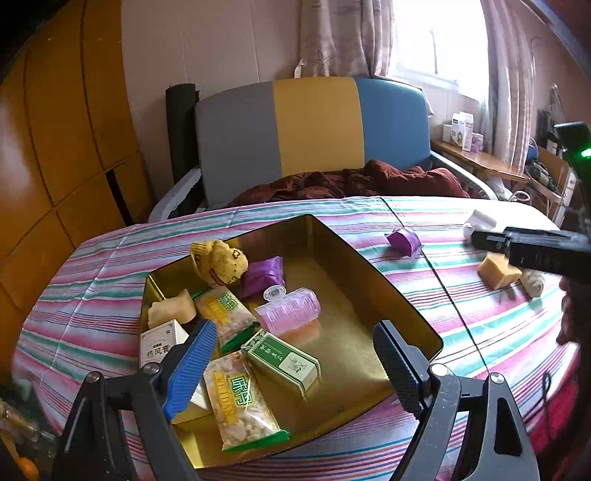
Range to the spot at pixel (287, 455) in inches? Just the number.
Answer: 5.8
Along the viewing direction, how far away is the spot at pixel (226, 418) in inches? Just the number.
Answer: 6.2
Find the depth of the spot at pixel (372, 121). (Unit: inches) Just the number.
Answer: 33.3
